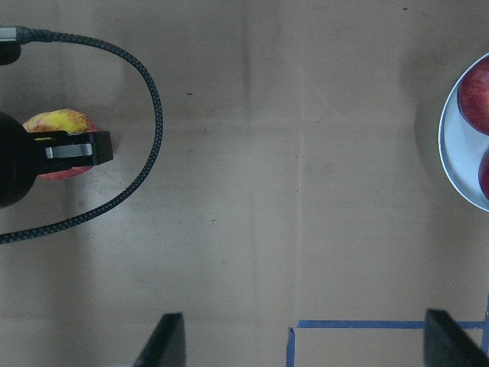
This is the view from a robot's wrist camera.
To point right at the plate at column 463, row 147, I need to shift 18.9 centimeters to the right and 6.8 centimeters up.
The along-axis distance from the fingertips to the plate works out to 26.0 centimeters.
